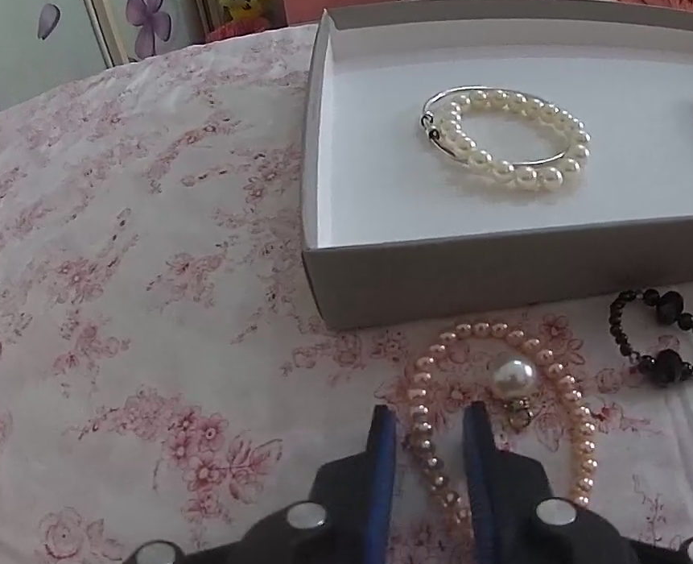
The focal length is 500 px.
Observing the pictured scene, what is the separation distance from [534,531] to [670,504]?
61 mm

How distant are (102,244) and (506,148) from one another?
0.594ft

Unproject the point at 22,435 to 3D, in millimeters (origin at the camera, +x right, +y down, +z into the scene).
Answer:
(-118, 51, 143)

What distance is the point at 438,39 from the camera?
26.8 cm

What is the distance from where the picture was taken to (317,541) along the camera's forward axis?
0.072 metres

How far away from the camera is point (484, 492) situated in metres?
0.081

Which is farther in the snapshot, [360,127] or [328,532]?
[360,127]

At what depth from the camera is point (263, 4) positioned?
1736mm

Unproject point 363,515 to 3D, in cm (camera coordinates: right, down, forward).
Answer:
(0.2, 4.0, 7.8)

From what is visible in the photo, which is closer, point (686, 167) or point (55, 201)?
point (686, 167)

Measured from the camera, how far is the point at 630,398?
0.389 feet

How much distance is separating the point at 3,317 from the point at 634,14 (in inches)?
15.45

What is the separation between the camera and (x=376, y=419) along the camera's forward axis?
113 millimetres

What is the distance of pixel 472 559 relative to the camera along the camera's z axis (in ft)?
0.330

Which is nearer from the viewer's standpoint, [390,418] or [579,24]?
[390,418]

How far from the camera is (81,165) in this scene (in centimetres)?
25.8

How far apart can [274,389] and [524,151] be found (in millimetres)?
139

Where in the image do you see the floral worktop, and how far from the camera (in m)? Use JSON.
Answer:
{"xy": [70, 340], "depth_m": 0.167}
